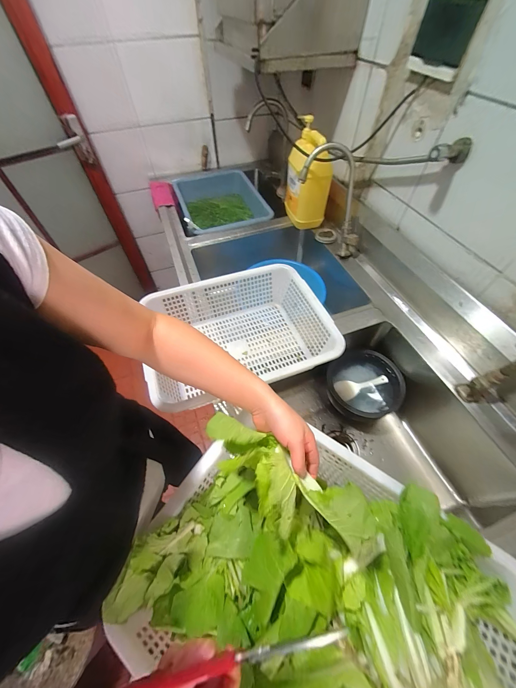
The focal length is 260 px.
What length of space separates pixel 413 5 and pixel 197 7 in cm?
77.4

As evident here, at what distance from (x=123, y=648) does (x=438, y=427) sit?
2.752ft

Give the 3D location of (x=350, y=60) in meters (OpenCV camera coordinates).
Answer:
(0.298, -0.909, 0.828)

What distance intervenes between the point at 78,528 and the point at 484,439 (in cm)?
85.4

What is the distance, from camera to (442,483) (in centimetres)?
76.3

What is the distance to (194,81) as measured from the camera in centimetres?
113.4

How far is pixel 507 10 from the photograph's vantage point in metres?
0.482

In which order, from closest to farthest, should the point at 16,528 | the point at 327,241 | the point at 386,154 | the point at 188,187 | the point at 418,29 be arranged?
the point at 16,528, the point at 418,29, the point at 386,154, the point at 327,241, the point at 188,187

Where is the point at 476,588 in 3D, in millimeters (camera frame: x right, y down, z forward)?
(290, 325, 344)

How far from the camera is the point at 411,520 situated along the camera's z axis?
0.368m

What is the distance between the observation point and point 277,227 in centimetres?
111.1

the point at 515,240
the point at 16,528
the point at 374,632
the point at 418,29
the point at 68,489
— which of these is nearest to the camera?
the point at 16,528

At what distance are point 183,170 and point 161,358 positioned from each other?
145.3cm

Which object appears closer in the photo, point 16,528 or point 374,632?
point 16,528

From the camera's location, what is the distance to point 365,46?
0.781 m

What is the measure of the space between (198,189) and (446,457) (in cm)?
159.9

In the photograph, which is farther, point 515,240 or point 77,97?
point 77,97

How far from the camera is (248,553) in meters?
0.385

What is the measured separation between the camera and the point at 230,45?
2.938 feet

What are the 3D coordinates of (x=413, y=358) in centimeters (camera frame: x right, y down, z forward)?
(49.0, 4.7, 81.3)

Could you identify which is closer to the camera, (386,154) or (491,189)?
(491,189)

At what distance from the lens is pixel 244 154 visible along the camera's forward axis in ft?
4.646

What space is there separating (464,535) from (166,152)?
5.764 ft
